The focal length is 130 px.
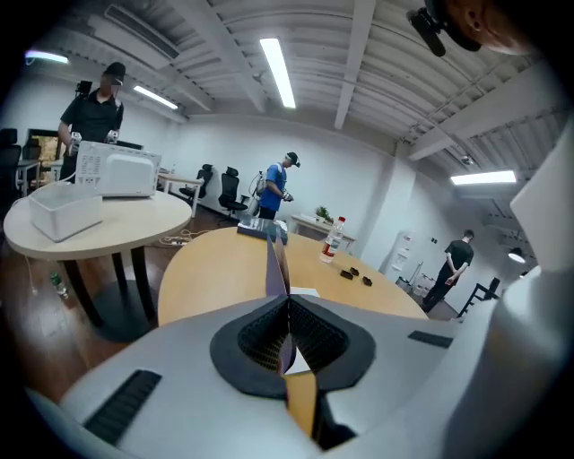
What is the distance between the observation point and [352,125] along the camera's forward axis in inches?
89.60

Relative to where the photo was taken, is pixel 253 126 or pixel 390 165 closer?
pixel 390 165

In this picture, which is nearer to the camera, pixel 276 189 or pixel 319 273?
pixel 319 273

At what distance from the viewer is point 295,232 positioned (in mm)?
2961

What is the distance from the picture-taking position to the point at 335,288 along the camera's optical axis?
16.90 inches

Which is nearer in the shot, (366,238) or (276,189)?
(276,189)

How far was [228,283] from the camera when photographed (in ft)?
0.96

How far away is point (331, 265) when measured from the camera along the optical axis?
0.62 m

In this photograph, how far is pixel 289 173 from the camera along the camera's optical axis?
2752 mm

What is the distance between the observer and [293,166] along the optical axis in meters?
2.71

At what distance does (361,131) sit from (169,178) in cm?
368.7

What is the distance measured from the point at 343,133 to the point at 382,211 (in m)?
1.78

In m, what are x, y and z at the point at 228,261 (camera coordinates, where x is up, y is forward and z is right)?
(-0.096, 0.382, -0.181)

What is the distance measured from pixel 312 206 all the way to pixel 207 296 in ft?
8.96

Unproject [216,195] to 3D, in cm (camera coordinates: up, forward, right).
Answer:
(85.3, 313.2, -181.5)

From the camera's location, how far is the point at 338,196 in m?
2.69

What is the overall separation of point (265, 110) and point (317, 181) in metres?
2.06
